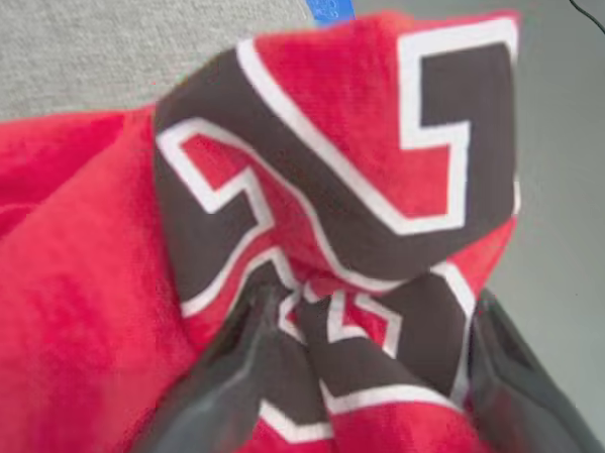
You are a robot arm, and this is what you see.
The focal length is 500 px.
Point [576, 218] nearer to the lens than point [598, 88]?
Yep
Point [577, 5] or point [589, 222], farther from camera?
Point [577, 5] is farther.
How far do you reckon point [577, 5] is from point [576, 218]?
Approximately 55.9 cm.
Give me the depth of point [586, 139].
97.5 cm from the camera.
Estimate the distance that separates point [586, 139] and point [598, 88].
About 15.8 cm apart.
